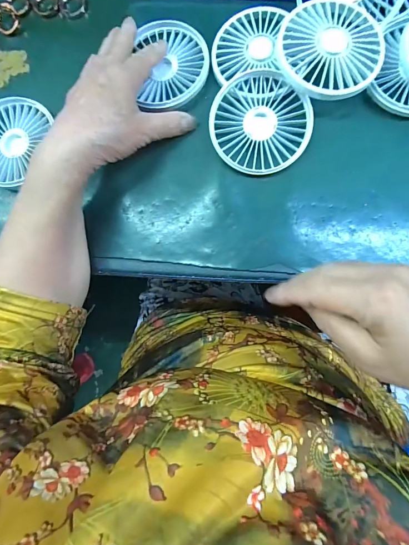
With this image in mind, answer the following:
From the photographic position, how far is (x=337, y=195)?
0.282 m

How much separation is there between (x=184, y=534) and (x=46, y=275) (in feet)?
0.627

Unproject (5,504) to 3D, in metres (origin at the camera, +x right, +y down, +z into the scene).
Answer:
(-0.093, 0.108, 0.152)

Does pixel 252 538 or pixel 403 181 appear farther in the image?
pixel 403 181

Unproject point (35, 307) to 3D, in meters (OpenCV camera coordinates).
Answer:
(-0.134, 0.027, 0.252)

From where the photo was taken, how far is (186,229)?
293mm

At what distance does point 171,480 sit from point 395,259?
0.784 feet

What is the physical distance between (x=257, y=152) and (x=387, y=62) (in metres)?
0.135

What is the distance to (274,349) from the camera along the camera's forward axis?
0.327 metres

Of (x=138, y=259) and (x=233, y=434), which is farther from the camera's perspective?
(x=138, y=259)

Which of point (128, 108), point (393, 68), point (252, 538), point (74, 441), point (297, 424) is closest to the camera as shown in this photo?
point (252, 538)

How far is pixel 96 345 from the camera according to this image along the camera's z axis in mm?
1020

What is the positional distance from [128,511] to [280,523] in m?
0.082

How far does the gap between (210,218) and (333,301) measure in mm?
135

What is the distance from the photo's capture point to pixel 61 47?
0.325 meters

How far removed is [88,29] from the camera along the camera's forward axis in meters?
0.328

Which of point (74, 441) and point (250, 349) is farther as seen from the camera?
point (250, 349)

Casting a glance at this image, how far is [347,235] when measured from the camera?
0.917 feet

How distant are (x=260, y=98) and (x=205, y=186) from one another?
0.300ft

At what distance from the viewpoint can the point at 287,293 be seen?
22.6cm

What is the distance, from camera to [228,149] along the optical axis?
28.6 cm

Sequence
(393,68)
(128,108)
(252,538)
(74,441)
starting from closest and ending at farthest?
(252,538), (74,441), (128,108), (393,68)

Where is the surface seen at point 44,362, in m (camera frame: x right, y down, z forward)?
(-0.135, 0.075, 0.270)
